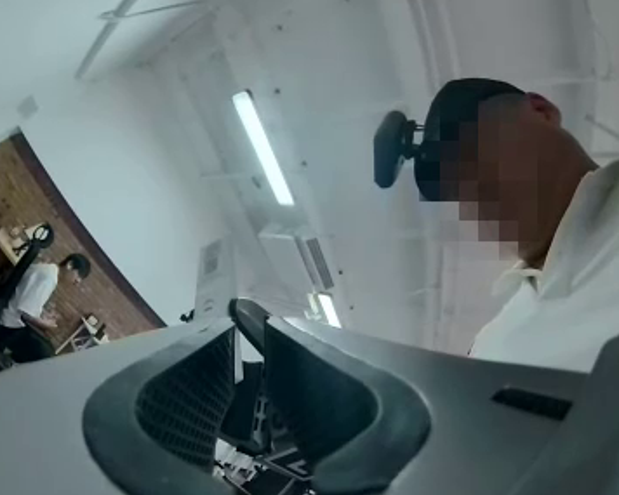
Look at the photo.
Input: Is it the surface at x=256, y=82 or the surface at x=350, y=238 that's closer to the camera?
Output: The surface at x=256, y=82.
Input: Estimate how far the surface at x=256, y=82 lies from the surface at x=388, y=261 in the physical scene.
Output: About 262 centimetres.
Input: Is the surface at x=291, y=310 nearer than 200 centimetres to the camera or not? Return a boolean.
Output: False
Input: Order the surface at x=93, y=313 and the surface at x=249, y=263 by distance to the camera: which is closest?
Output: The surface at x=93, y=313.
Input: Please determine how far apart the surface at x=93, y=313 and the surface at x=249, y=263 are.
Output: About 248 centimetres.
